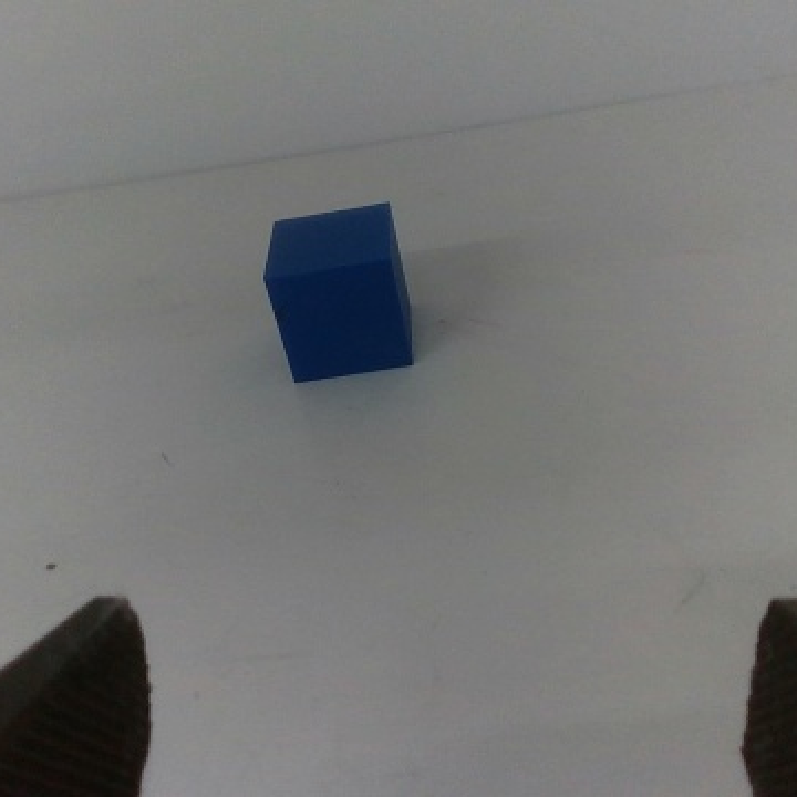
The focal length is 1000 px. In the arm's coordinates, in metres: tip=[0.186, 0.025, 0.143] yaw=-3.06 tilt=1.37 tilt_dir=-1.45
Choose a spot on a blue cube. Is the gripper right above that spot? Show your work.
Blue cube: pixel (337, 288)
Where the gripper would land: below the image
Error right in the image ≈ -0.046 m
Error up in the image ≈ 0.275 m
Image right, in the arm's axes = (cos(yaw), sin(yaw)) = (cos(-3.06), sin(-3.06)) = (-0.997, -0.082)
Image up, in the arm's axes = (-sin(yaw), cos(yaw)) = (0.082, -0.997)
Move = error right * image right + error up * image up = -0.046 * (-0.997, -0.082) + 0.275 * (0.082, -0.997) = (0.068, -0.270) m
Target = tip + move = (0.186, 0.025) + (0.068, -0.270) = (0.254, -0.245) m
Distance to move = sqrt(0.068^2 + (-0.270)^2) = 0.278 m
Lined up (within 0.02 m)? 0.278 >= 0.02, so no
